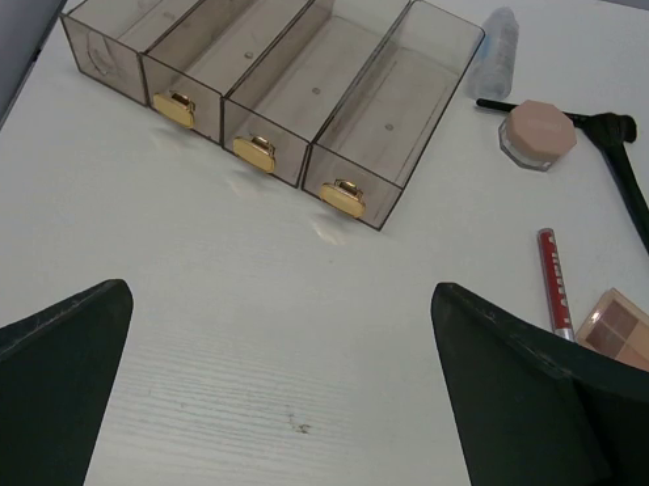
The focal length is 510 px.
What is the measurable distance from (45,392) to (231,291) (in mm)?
293

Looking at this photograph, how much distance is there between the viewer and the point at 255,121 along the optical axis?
0.393 m

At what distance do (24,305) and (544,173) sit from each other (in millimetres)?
464

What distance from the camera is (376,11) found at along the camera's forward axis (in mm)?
528

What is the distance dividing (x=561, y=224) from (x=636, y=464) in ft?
1.480

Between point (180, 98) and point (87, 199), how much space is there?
11.2 cm

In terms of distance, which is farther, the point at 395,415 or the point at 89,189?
the point at 89,189

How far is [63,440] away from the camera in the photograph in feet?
0.350

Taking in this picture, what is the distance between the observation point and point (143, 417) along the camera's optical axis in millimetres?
341

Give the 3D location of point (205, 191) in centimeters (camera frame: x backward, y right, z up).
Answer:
(-42.8, -10.1, 4.3)

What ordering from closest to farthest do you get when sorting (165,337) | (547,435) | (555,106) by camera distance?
(547,435) → (165,337) → (555,106)

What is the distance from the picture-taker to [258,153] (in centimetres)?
41.2

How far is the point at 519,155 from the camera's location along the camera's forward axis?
488mm

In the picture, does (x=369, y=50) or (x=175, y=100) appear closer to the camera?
(x=175, y=100)

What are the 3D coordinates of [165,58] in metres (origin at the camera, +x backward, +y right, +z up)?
(-0.456, -0.145, 0.169)

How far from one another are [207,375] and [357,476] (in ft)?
0.403

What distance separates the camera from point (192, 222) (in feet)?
1.354

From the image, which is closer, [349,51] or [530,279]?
[530,279]

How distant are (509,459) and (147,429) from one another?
0.973 ft

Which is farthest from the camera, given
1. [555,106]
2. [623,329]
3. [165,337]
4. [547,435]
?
[555,106]

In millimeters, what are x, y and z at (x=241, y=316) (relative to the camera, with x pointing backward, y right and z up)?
(-384, -62, -55)

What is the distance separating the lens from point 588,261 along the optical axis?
460mm

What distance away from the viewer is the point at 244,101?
1.474 ft
